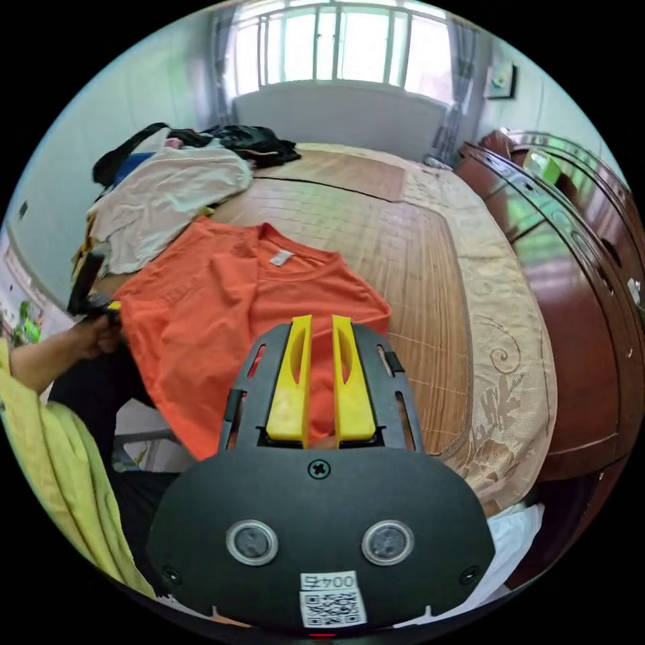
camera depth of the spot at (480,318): 13.1 inches.
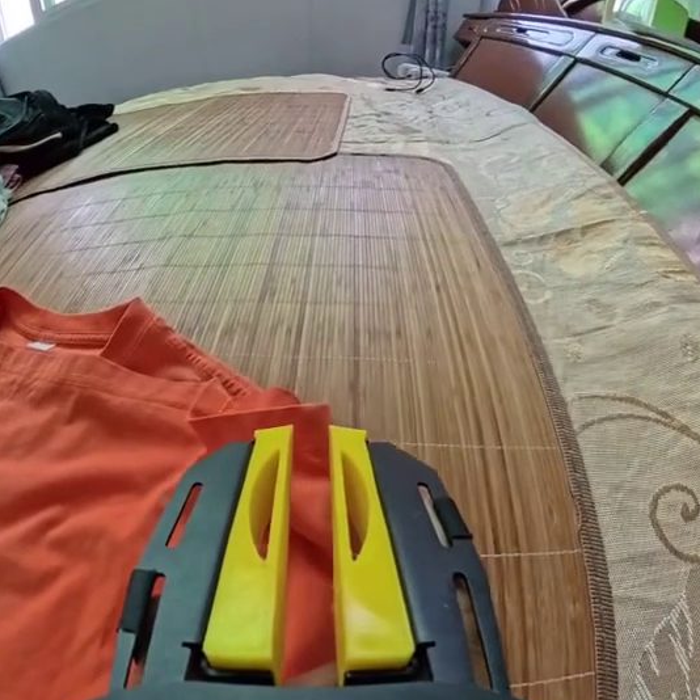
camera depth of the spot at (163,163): 22.4 inches.
